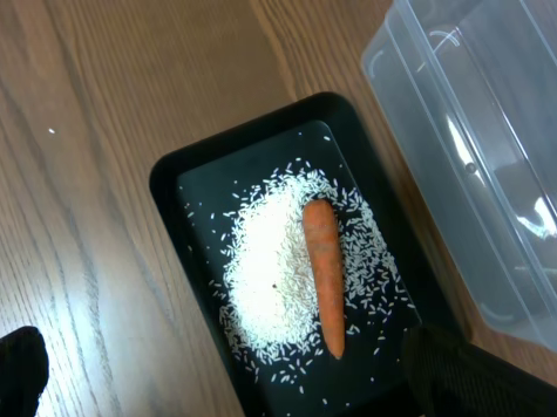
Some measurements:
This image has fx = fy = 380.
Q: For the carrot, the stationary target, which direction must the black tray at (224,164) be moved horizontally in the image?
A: Right.
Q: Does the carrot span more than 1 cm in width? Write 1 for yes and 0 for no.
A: 1
